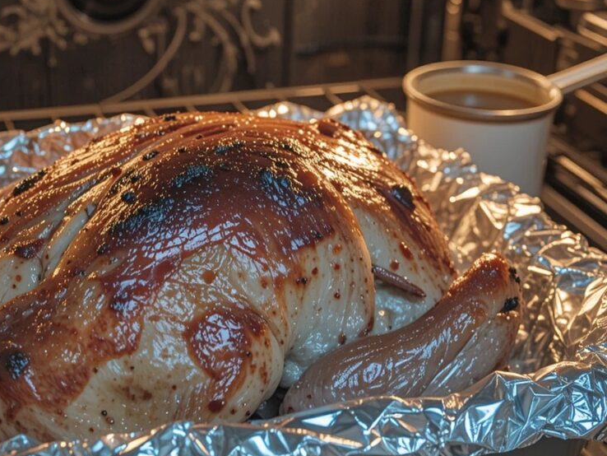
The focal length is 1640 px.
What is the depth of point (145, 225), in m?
0.822
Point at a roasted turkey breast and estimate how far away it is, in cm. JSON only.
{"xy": [173, 278], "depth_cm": 80.9}
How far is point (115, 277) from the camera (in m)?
0.807
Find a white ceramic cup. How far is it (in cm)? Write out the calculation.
Pixel: (487, 126)
Opposite edges: (404, 79), (547, 143)
Size in the image = √((547 - 404)² + (143 - 79)²) = 157 px
True size ≈ 10.6 cm
Distance = focal length · true size / size in the image = 1640 · 10.6 / 157 = 110.7 cm
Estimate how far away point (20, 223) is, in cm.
87.1
